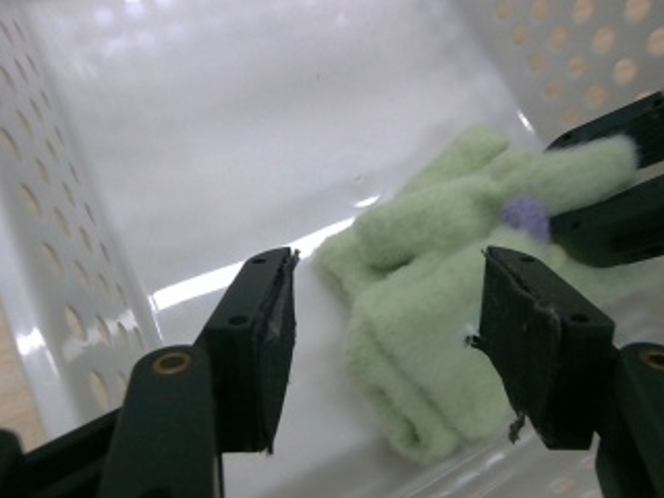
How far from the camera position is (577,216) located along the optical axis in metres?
0.132

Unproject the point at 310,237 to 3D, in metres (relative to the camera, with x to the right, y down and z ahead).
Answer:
(-0.009, -0.005, 0.187)

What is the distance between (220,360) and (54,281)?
0.203 ft

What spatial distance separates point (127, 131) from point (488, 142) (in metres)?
0.145

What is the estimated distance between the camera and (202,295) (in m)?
0.174

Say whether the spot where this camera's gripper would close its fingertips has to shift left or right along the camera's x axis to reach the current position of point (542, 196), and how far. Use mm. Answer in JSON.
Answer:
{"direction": "right", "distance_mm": 50}

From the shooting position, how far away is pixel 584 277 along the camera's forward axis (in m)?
0.141

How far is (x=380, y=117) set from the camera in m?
0.209

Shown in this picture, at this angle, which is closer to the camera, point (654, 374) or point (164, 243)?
point (654, 374)

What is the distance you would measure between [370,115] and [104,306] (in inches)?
5.38

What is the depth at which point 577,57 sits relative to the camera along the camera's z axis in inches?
7.23

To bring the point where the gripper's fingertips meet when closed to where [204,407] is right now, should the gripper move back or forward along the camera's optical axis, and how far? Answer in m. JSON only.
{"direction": "back", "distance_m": 0.055}

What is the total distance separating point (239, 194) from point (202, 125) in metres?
0.035

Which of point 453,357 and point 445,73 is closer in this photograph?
point 453,357

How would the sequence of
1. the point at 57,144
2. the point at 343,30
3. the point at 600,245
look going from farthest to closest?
the point at 343,30
the point at 57,144
the point at 600,245

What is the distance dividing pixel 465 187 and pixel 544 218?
2.7 centimetres

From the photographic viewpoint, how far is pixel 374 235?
0.155 meters

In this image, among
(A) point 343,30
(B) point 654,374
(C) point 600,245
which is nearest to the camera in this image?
(B) point 654,374

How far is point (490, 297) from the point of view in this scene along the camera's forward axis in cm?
9.4

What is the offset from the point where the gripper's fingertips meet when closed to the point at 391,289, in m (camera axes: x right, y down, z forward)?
(0.003, 0.005, 0.027)

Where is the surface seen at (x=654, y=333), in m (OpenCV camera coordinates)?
(0.147, 0.038, 0.196)

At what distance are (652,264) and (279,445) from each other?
0.145m

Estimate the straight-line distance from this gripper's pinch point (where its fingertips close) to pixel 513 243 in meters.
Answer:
0.045

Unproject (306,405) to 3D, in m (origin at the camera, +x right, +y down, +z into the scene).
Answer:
(-0.009, 0.058, 0.168)

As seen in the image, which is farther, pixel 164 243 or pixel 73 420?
pixel 164 243

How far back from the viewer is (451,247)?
14.4 cm

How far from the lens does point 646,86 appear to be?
16.3cm
